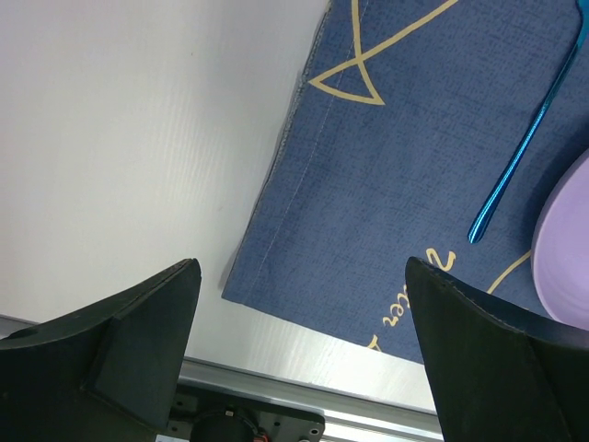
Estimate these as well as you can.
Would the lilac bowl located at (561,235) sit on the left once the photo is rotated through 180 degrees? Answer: Yes
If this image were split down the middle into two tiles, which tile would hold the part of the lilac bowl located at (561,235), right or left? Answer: Right
